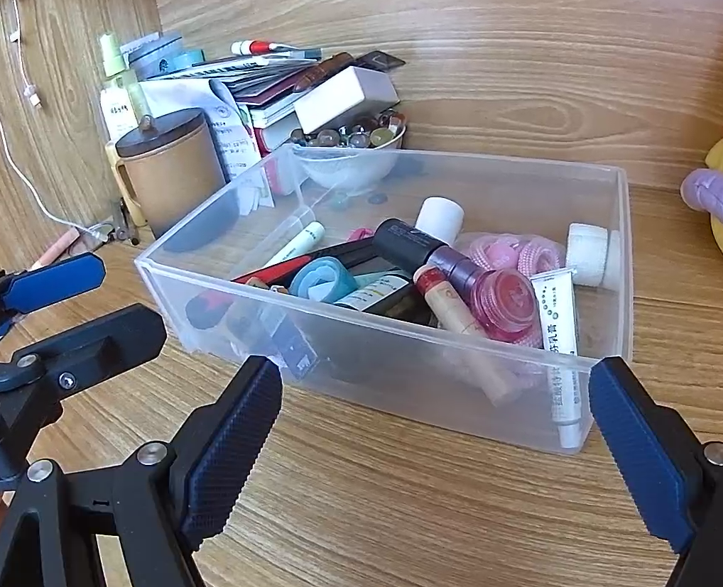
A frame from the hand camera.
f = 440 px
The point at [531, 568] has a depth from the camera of 144 millimetres.
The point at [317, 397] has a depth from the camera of 241 millimetres.
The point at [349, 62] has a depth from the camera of 353 millimetres.
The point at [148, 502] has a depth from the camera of 63 millimetres.
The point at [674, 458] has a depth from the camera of 60 millimetres.
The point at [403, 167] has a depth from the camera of 296 millimetres.
